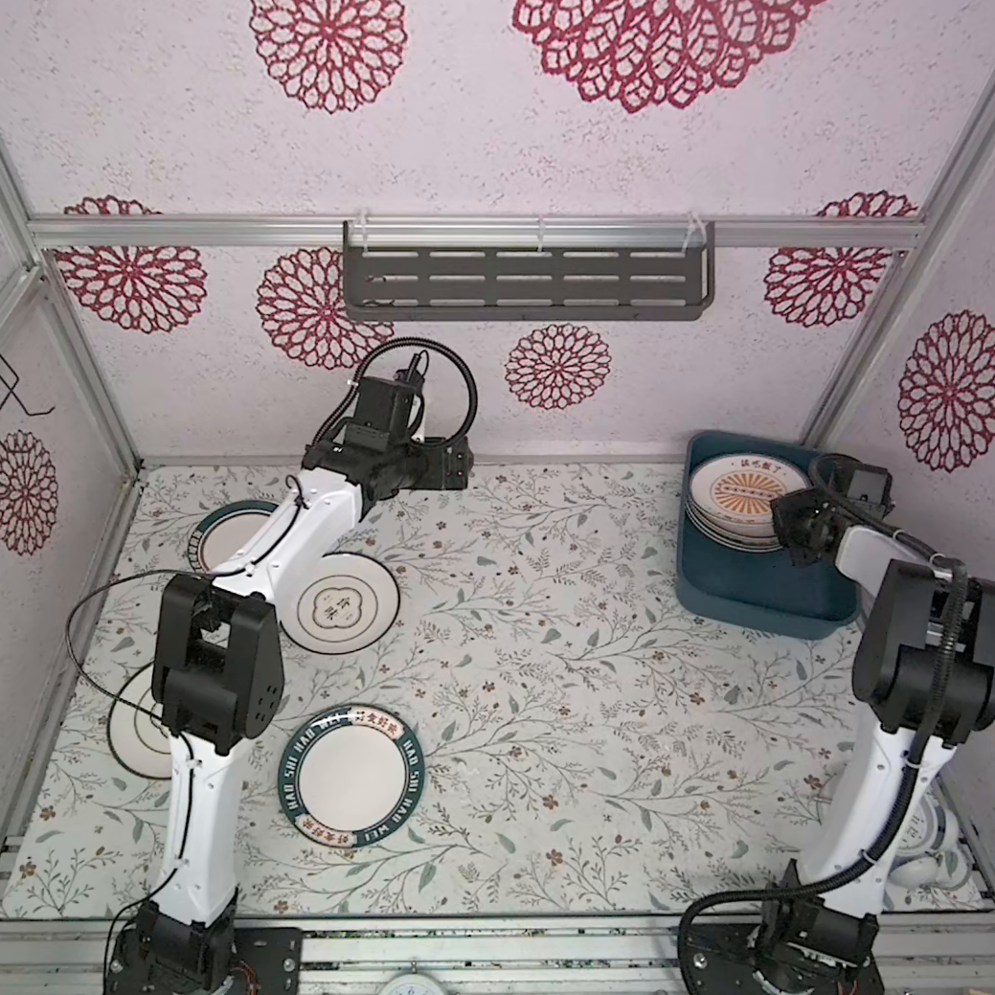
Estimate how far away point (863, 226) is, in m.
0.966
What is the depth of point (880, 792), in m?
0.613
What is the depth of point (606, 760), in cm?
90.6
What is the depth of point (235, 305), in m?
1.056
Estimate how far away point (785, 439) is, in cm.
124.7
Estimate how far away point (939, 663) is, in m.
0.526
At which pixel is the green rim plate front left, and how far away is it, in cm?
(350, 796), 86.8 cm
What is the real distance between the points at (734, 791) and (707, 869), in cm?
10.5
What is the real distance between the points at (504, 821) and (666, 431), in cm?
73.5
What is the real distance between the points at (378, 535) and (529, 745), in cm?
41.2
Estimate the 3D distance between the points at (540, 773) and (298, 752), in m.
0.306
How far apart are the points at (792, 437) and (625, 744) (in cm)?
67.2
